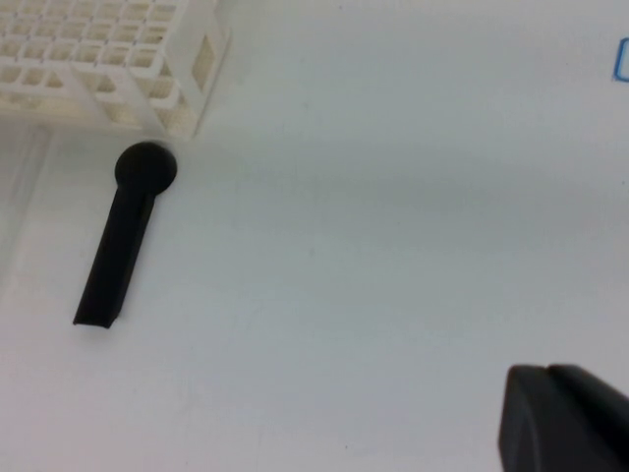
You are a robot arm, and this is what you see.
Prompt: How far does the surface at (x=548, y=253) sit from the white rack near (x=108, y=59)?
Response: About 31.3 cm apart.

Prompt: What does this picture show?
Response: A pale tabletop seen from above, with a white gridded rack at the upper left, a black object with a rounded end below it, a bit of blue outline at the right edge and a dark shape in the lower right corner.

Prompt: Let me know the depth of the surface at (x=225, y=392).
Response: Estimated at 37.3 cm.

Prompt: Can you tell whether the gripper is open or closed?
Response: No, only a dark part that may belong to the gripper shows at the lower right, so I can't tell.

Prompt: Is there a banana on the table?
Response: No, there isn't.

